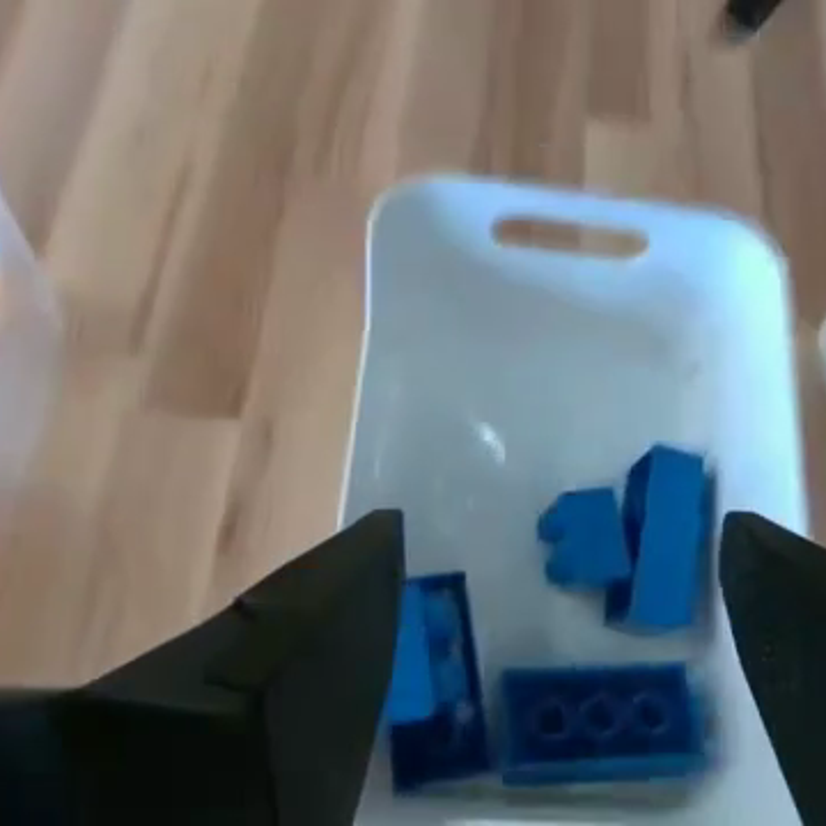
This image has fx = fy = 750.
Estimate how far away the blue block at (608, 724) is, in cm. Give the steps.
Physical size ≈ 6.8 cm
Endpoints: (506, 728), (703, 721)
Size in pixels = √((703 − 506)² + (728 − 721)²) = 197 px
Depth = focal length × physical size / size in pixels = 750 × 6.8 / 197 = 25.9 cm
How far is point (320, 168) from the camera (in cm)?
33.2
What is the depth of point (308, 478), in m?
0.284
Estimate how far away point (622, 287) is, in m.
0.290
